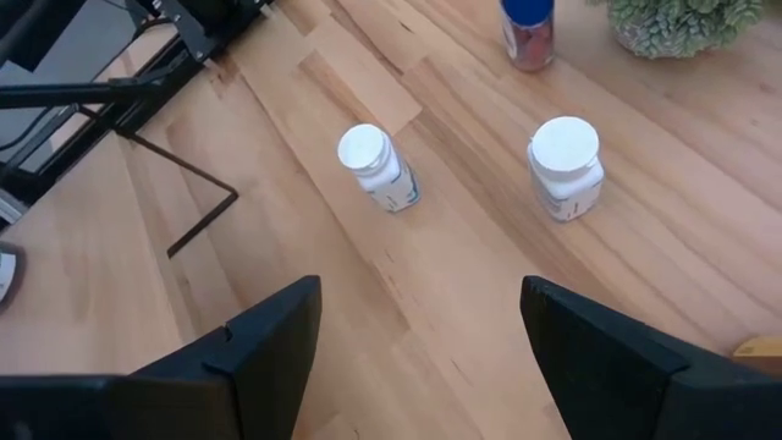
1. If you covered the left half of this photo with your hand, would most of the blue-capped bottle located at (528,20) still be visible?
Yes
2. Excluding the object nearer the right edge of the view, which one remains, the green spiky plant located at (664,28) or the blue-capped bottle located at (528,20)?
The blue-capped bottle
3. Which way should the green spiky plant located at (664,28) slide to get closer to the centre of the photo, left or right?
Left
